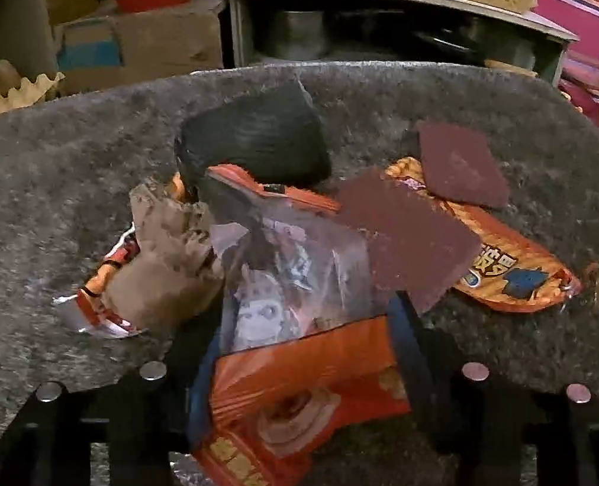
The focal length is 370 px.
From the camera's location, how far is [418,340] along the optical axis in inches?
3.44

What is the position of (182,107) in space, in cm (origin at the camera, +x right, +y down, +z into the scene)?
(-9.7, -11.0, 27.5)

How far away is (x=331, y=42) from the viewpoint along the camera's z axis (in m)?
0.759

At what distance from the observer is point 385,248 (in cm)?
17.2

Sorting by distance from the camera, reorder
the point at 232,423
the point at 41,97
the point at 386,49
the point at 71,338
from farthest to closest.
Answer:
the point at 386,49 > the point at 41,97 > the point at 71,338 > the point at 232,423

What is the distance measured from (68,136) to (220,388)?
0.268 m

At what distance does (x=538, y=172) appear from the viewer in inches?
9.45

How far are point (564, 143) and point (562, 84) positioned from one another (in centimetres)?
110.5

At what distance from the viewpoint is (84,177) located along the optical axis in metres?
0.222

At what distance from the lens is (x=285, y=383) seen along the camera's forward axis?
9.0 centimetres

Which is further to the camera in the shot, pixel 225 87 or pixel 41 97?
pixel 41 97

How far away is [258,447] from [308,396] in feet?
0.068

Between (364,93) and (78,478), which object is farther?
(364,93)

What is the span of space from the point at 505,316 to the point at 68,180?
0.284 m

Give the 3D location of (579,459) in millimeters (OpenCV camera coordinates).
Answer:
(52, 43, 45)

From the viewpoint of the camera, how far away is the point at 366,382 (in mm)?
103

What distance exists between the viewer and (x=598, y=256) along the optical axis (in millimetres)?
183
